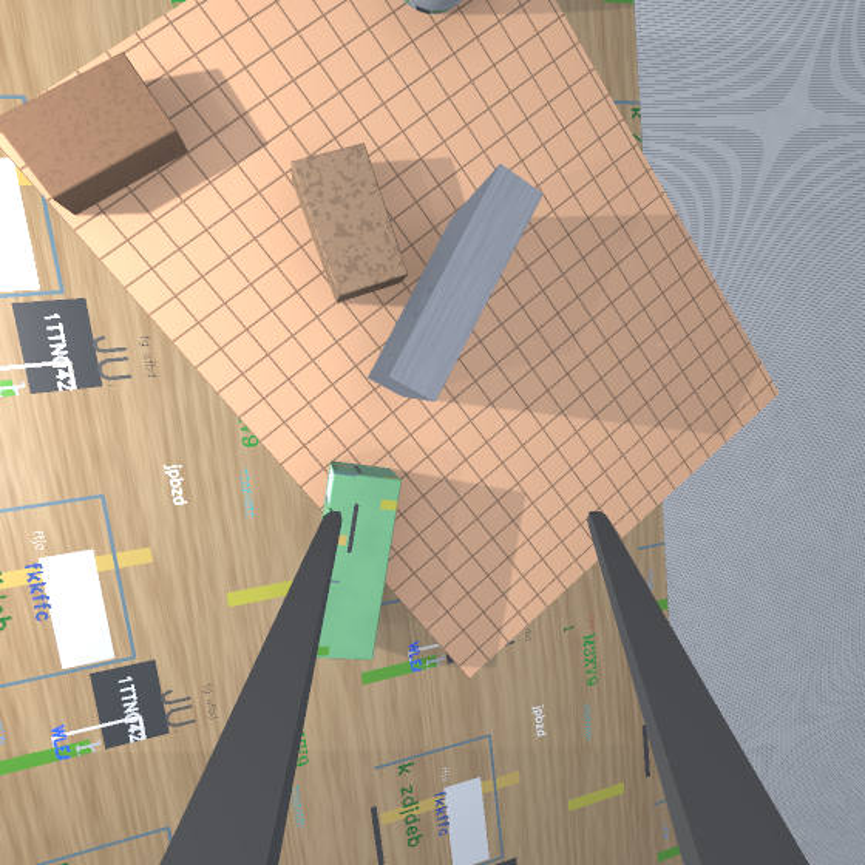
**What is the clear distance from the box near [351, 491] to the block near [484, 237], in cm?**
5.7

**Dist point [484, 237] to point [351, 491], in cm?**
18.1

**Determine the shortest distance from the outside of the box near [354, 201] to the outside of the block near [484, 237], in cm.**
1.2

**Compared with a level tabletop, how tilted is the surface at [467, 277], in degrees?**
0

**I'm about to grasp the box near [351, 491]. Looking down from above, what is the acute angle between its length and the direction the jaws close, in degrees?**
80

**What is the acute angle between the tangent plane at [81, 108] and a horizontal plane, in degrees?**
0

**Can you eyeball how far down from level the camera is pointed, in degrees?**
75

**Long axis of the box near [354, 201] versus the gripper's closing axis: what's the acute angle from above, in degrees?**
71

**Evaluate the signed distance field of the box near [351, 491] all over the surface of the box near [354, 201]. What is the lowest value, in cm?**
11.7

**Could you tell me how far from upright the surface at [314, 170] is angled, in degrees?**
90

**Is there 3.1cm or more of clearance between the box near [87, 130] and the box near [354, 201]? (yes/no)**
yes

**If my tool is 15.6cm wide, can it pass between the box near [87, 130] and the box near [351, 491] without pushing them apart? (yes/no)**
yes

